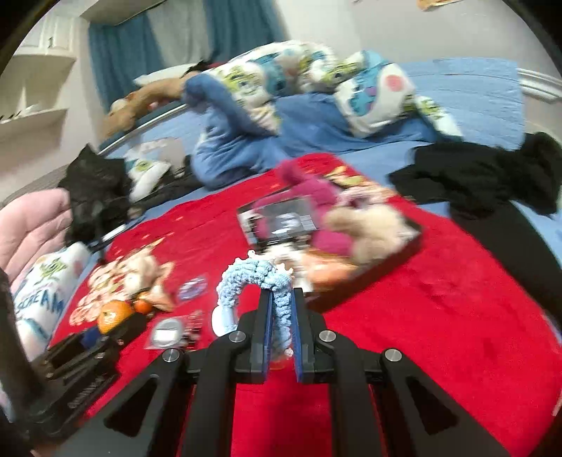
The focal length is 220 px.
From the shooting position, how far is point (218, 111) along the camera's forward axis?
2.431 ft

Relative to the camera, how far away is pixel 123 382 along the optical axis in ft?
0.621

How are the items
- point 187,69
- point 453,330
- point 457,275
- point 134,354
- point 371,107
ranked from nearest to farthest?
1. point 453,330
2. point 457,275
3. point 134,354
4. point 371,107
5. point 187,69

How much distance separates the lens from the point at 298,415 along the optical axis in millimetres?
141

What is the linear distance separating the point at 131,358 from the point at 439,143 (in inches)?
30.20

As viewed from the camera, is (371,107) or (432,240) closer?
(432,240)

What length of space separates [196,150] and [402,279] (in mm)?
933

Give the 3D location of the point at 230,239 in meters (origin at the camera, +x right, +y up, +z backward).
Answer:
(-0.105, -0.001, -0.450)

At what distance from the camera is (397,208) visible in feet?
1.126

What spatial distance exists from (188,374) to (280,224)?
0.790ft

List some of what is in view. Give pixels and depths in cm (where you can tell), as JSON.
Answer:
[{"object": "tray", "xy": [404, 257], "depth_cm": 23.9}, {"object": "soft blue scrunchie", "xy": [253, 281]}]

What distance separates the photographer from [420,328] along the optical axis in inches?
6.71

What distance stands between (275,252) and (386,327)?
0.479 feet

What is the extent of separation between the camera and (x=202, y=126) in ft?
3.705

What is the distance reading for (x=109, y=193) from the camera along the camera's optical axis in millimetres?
842

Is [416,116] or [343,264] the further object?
[416,116]

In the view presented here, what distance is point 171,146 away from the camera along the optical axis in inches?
45.83

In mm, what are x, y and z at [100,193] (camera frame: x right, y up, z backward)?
(-903, 225, -794)
